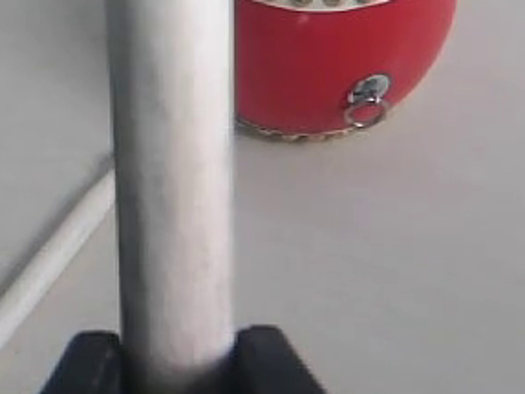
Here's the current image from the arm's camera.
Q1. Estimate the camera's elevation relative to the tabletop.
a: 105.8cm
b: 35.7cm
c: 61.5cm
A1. b

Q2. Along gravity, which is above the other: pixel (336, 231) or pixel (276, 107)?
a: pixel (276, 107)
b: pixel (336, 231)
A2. a

